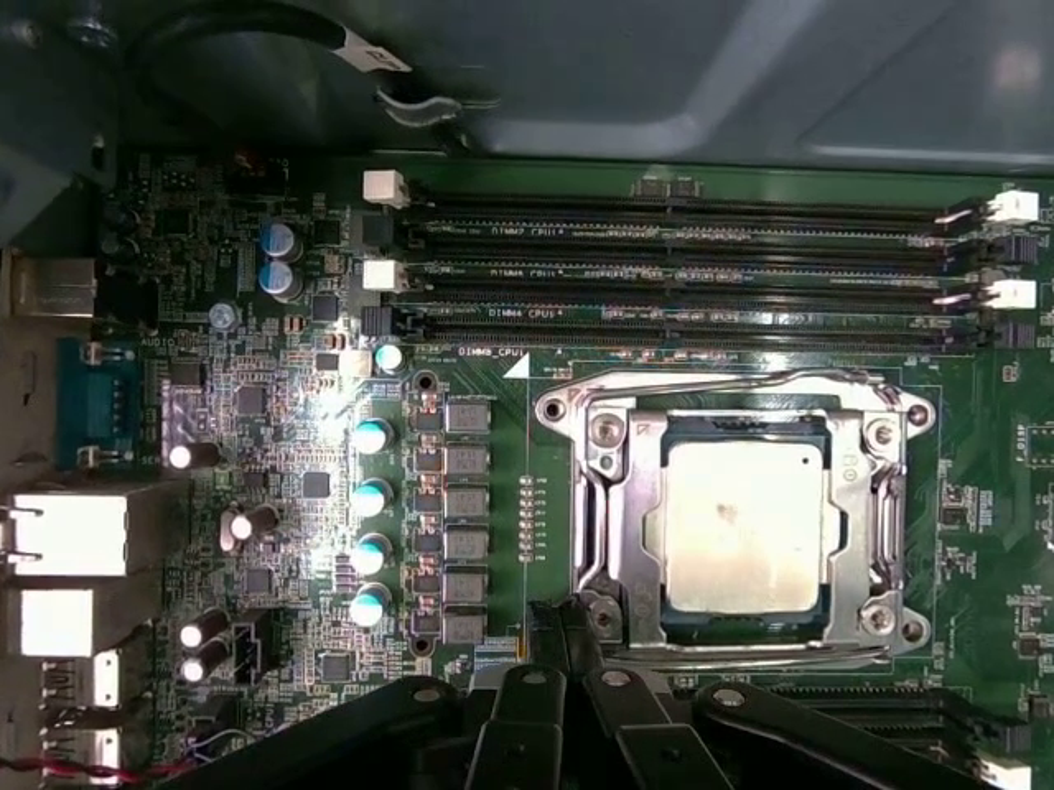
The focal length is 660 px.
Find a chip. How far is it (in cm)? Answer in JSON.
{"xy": [466, 415], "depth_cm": 15.7}
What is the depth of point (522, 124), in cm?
15.6
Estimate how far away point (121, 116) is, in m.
0.133
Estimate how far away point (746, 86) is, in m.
0.130
